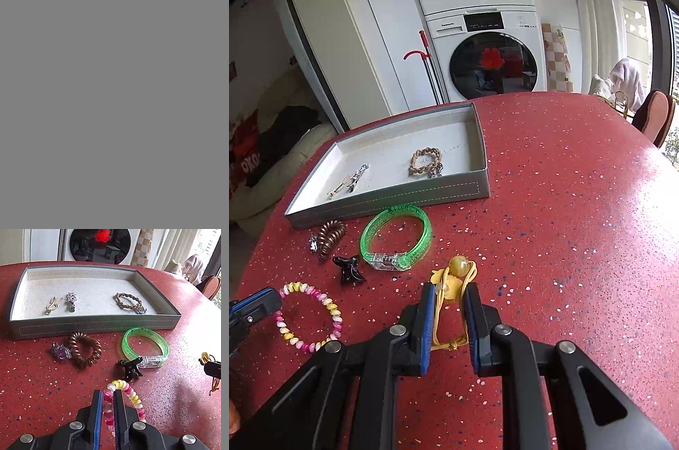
Find the distance between the purple charm at 61,352 and the camera. Roughly is fine. Answer in a sentence.
Seen from the camera, the purple charm at 61,352 lies at a depth of 0.20 m.

how far away is the jewelled clip at 70,301 from the camera in this shot
Roughly is fine. Answer in a sentence.
The picture puts the jewelled clip at 70,301 at a depth of 0.28 m.

What's the z-distance of the point at 213,408 from the camera? Roughly is fine. Answer in a sentence.
The camera sees the point at 213,408 at a depth of 0.19 m.

Does the camera see the pale clip at 53,304 from a shorter distance than the grey tray at 94,325?
No

Depth-wise, which is further back, the point at 51,375 or the point at 158,299? Answer in a sentence.
Of the pair the point at 51,375 and the point at 158,299, the one farther out is the point at 158,299.

Say the depth of the point at 205,393. Roughly is fine. Answer in a sentence.
The scene depth at the point at 205,393 is 0.21 m.

the depth at the point at 116,306? Roughly is fine. Answer in a sentence.
The range from the camera to the point at 116,306 is 0.31 m.

